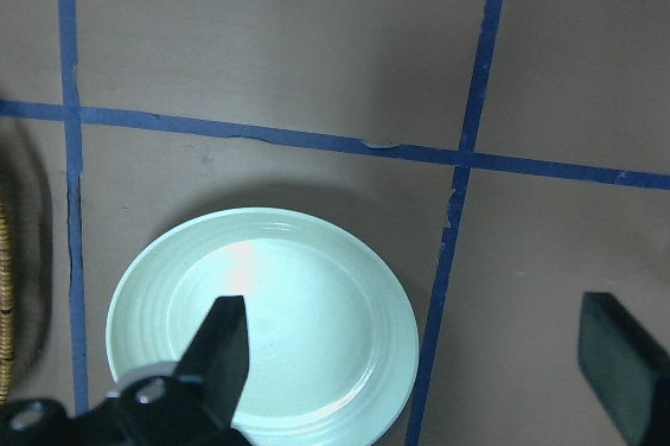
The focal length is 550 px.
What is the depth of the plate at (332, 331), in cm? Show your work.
Actual span ≈ 19.1 cm
Edge pixels: (138, 256), (406, 398)
Apparent span = √((406 − 138)² + (398 − 256)²) = 303 px
Depth = focal length × actual span / apparent span = 550 × 19.1 / 303 = 34.7 cm
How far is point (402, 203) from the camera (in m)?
0.348
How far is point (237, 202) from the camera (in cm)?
34.7
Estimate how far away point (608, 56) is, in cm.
32.3
